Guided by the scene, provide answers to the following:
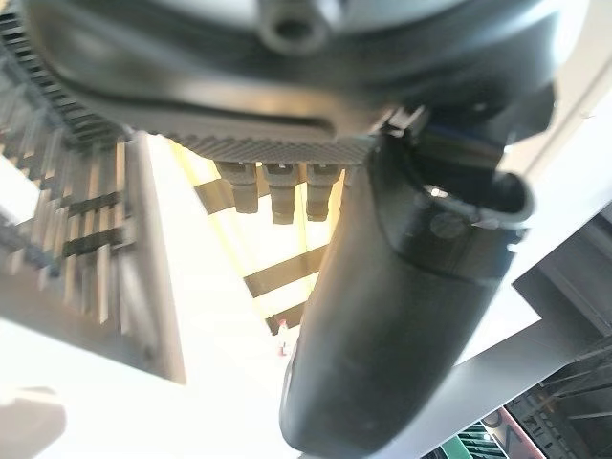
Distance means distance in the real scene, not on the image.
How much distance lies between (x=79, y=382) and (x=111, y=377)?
25 millimetres

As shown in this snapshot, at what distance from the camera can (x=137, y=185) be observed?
0.354 m

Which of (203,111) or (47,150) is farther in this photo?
(47,150)

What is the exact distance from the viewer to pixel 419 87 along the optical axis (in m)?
0.048

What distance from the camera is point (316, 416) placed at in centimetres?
8.8

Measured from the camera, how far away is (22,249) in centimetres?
24.2

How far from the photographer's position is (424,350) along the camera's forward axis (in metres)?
0.064

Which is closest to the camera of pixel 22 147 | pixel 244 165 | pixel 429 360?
pixel 429 360

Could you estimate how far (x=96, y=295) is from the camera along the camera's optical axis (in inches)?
10.67

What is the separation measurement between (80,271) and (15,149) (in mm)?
136

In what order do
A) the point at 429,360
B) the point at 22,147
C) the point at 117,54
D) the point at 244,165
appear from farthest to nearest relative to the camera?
the point at 22,147, the point at 244,165, the point at 429,360, the point at 117,54

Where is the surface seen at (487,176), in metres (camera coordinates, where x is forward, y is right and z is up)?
(0.056, 0.033, 0.013)

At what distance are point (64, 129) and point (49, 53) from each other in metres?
0.471

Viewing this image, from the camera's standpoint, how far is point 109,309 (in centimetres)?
26.5

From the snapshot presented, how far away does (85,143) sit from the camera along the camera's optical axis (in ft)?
1.333

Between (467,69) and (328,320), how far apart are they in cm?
5.8

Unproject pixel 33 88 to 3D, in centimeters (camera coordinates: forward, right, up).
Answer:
(34.0, -33.9, 18.4)

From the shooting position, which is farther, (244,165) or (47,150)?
(47,150)

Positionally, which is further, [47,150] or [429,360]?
[47,150]

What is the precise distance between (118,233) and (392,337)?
1.114 ft

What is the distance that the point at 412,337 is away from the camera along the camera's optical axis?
0.063 meters

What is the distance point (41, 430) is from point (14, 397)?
0.059 ft

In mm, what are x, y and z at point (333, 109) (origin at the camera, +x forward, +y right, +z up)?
(51, 3, 23)
